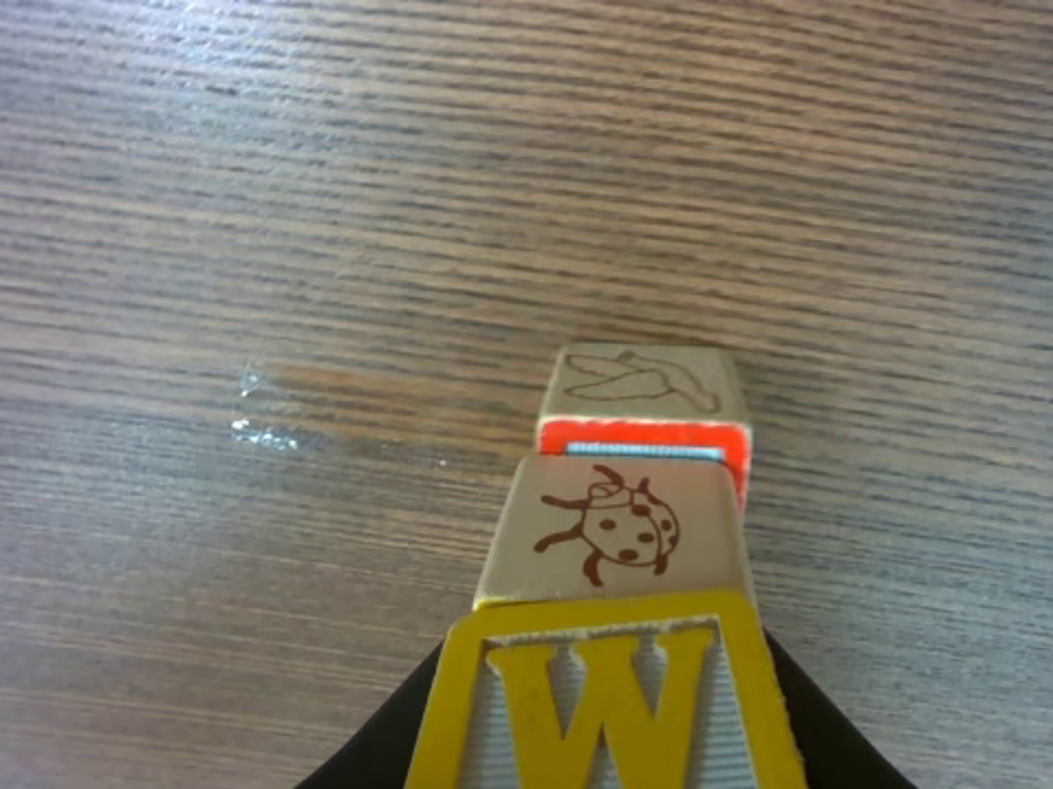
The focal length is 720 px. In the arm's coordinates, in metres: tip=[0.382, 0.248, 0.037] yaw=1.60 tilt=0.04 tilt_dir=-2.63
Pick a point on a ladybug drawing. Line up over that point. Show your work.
Ladybug drawing: pixel (626, 527)
Going straight down, the gripper lands at: (617, 485)
Error right in the image: about 0.002 m
Error up in the image: about 0.022 m, after correcting for the viewing angle (in raw pixels, the point is below the landing spot)
Image right, in the arm's axes = (cos(yaw), sin(yaw)) = (cos(1.60), sin(1.60)) = (-0.029, 1.000)
Image up, in the arm's axes = (-sin(yaw), cos(yaw)) = (-1.000, -0.029)
Move = error right * image right + error up * image up = 0.002 * (-0.029, 1.000) + 0.022 * (-1.000, -0.029) = (-0.022, 0.001) m
Target = tip + move = (0.382, 0.248) + (-0.022, 0.001) = (0.360, 0.249) m
Distance to move = sqrt((-0.022)^2 + 0.001^2) = 0.022 m
Lined up before moving (within 0.02 m)? 0.022 >= 0.02, so no
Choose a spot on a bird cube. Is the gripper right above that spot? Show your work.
Bird cube: pixel (642, 397)
Going straight down, the gripper lands at: (617, 485)
Error right in the image: about 0.004 m
Error up in the image: about 0.029 m
Image right, in the arm's axes = (cos(yaw), sin(yaw)) = (cos(1.60), sin(1.60)) = (-0.029, 1.000)
Image up, in the arm's axes = (-sin(yaw), cos(yaw)) = (-1.000, -0.029)
Move = error right * image right + error up * image up = 0.004 * (-0.029, 1.000) + 0.029 * (-1.000, -0.029) = (-0.029, 0.003) m
Target = tip + move = (0.382, 0.248) + (-0.029, 0.003) = (0.353, 0.251) m
Distance to move = sqrt((-0.029)^2 + 0.003^2) = 0.029 m
Lined up (within 0.02 m)? 0.029 >= 0.02, so no
